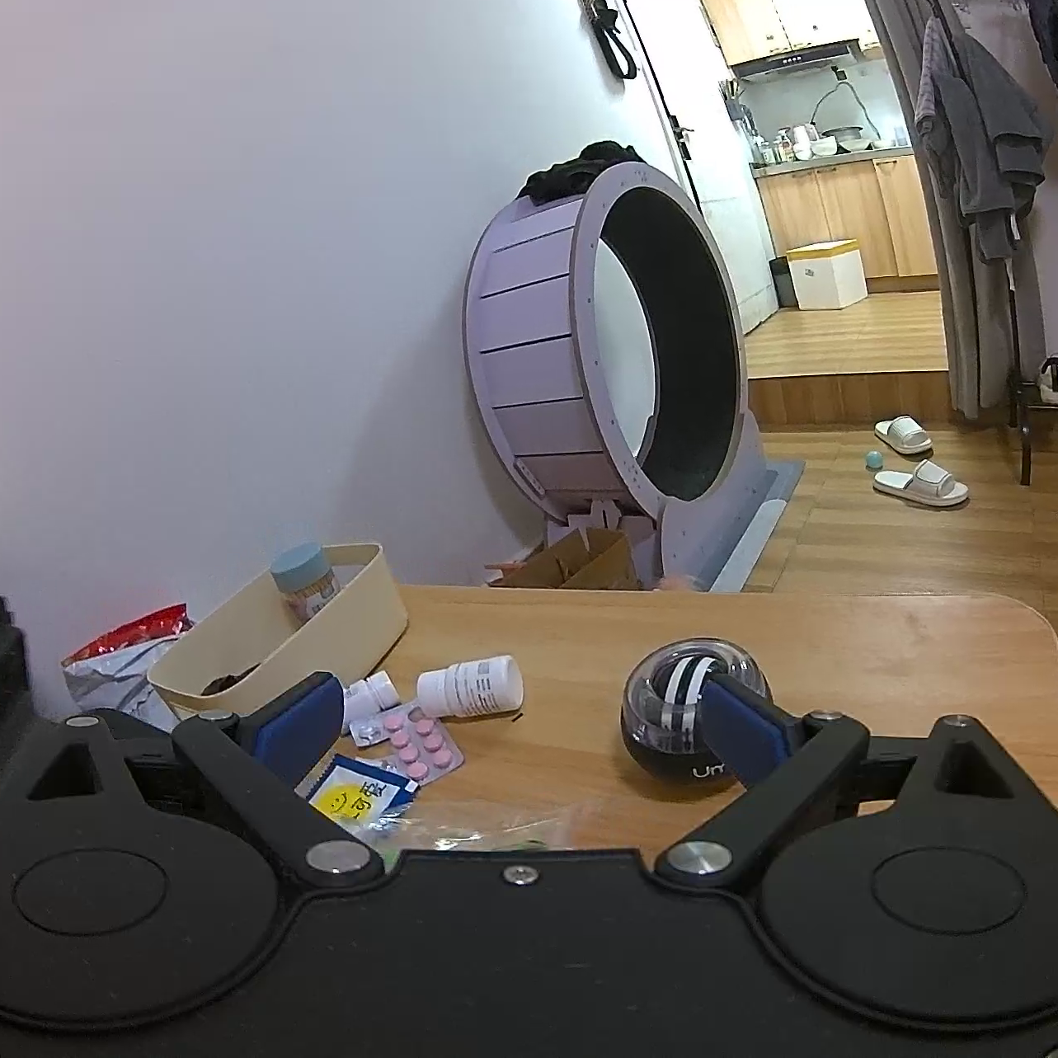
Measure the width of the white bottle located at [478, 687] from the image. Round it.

about 3 cm

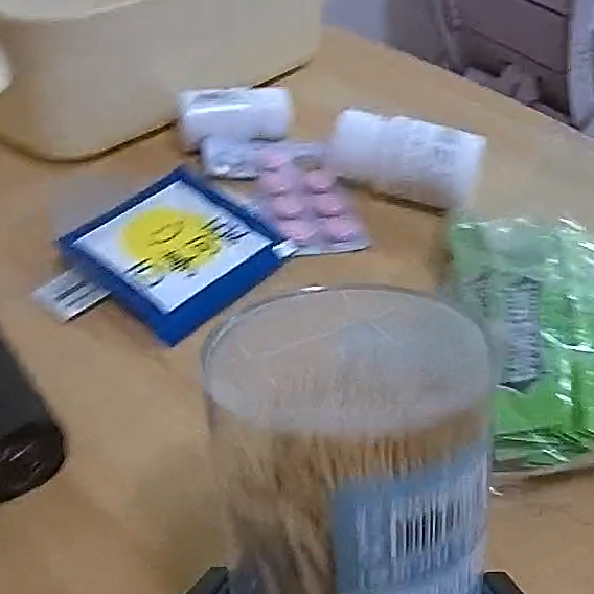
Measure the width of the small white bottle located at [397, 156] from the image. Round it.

about 3 cm

